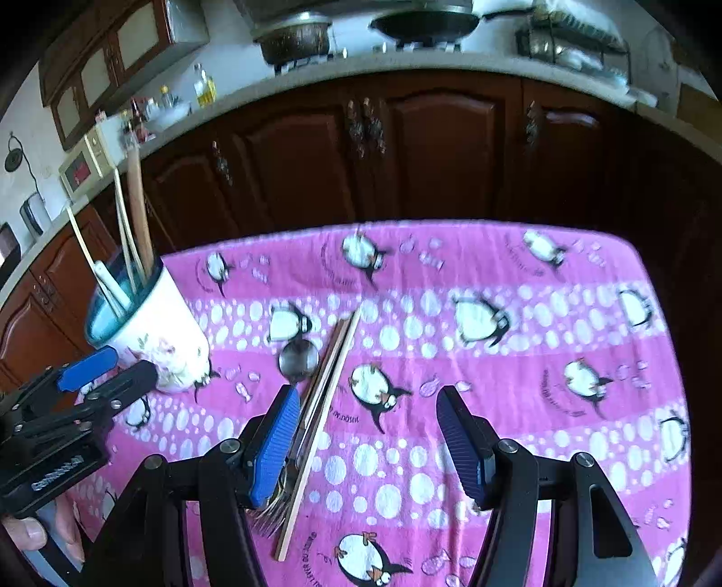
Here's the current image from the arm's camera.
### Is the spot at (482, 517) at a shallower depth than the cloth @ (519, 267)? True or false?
true

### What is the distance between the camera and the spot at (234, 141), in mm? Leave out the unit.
585

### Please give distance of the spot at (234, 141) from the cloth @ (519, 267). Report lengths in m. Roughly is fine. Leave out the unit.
0.75

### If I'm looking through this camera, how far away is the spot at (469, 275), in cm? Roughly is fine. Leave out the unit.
25

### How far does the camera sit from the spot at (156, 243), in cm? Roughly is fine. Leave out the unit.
87

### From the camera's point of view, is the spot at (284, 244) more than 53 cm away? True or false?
false

